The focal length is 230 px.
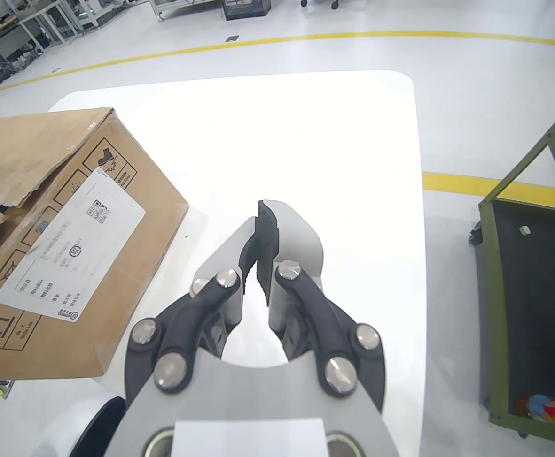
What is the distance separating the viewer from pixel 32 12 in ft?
9.023

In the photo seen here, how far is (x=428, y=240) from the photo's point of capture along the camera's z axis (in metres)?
0.888

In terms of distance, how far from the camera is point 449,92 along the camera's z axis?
1266 mm

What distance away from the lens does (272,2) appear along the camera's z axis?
7.856 ft

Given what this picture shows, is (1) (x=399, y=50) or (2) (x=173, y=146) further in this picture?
(1) (x=399, y=50)

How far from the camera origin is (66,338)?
0.191 metres

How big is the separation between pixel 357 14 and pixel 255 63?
114.1 centimetres

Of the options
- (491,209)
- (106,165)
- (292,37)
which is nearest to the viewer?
(106,165)

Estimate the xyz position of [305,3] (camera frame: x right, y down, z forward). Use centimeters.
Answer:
(30.3, -235.5, 214.2)

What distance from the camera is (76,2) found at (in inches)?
116.62

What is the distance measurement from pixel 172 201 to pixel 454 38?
236.8cm

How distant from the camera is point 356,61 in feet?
5.086

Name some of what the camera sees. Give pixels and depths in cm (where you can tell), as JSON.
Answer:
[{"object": "colourful toy", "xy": [542, 408]}, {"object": "white label", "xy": [63, 243], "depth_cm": 17.7}, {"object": "dark green cart", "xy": [523, 280]}]

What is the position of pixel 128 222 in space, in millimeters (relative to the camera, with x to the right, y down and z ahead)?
(-165, -6, 236)

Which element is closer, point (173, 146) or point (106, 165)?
point (106, 165)

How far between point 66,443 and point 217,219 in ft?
0.983

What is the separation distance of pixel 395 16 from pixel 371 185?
2536 mm

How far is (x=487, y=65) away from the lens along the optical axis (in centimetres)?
134.6
